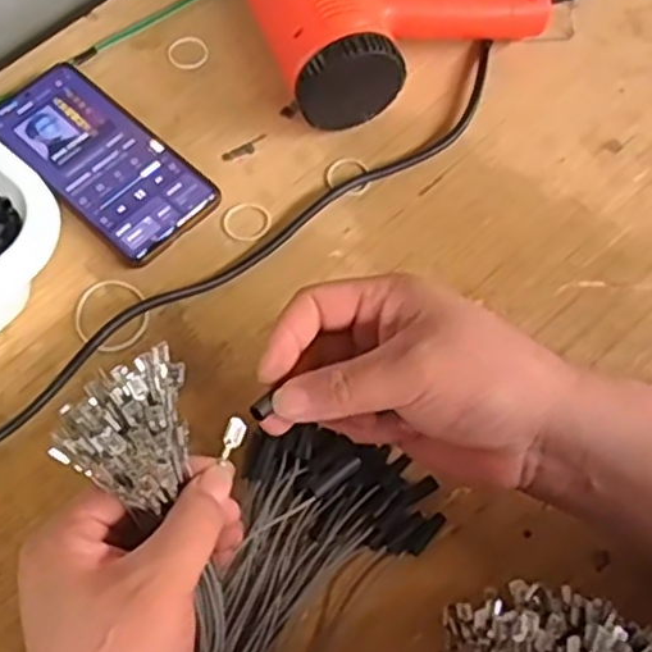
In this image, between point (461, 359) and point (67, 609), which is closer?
point (67, 609)

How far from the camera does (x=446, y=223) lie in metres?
0.537

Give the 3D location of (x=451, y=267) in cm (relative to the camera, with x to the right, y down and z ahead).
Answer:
(7.5, -3.6, 52.4)

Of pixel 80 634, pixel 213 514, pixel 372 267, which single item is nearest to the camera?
pixel 80 634

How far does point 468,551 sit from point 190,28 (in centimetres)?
41.3

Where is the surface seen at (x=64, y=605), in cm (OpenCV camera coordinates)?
(-10.2, 10.9, 31.8)

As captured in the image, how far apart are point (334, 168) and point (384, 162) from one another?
33 mm

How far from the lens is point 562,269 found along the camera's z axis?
527 millimetres

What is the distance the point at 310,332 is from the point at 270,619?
14.5 centimetres

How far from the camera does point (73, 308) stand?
1.636 ft

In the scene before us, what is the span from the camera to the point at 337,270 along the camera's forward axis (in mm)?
516

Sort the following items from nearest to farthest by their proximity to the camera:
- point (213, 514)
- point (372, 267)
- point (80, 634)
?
point (80, 634)
point (213, 514)
point (372, 267)

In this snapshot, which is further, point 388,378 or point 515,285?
point 515,285

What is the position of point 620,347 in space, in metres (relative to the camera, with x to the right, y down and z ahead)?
(0.168, 0.013, 0.509)

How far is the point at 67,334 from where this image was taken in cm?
49.1

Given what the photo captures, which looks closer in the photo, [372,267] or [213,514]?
[213,514]

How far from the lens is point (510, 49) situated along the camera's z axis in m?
0.605

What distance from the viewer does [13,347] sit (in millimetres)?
485

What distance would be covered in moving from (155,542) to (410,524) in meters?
0.160

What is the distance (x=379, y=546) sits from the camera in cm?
43.9

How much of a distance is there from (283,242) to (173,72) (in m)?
0.167

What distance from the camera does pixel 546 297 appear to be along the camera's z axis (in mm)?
519

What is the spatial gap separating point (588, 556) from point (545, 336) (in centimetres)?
13.0
